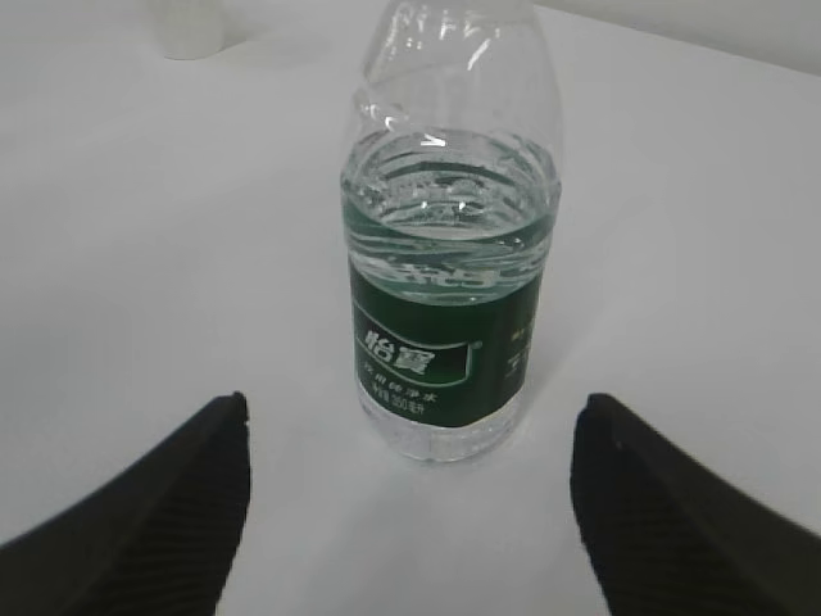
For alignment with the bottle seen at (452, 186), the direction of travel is right.
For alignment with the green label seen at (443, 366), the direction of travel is right.
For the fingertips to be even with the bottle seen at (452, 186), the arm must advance 5 cm.
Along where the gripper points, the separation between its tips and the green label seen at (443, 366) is 5 cm.
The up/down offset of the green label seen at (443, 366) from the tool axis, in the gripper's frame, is 2 cm down.
